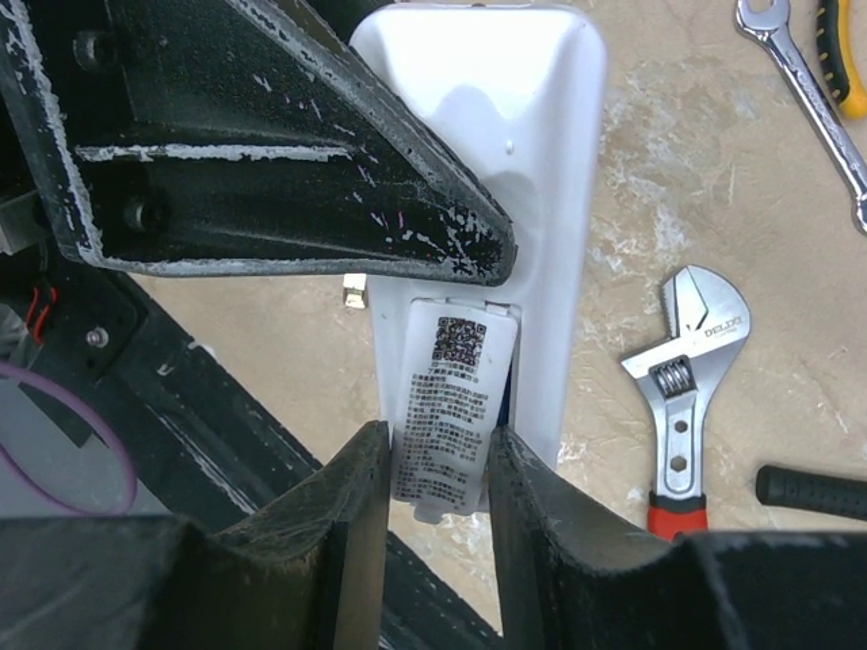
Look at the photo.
Estimate the camera's range to the spanner seen at [763, 26]. Measure in mm. No need to be exact. Number only.
284
Side offset from my fingertips to the spanner seen at [763, 26]? Measure in mm. No need to be exact.
right by 156
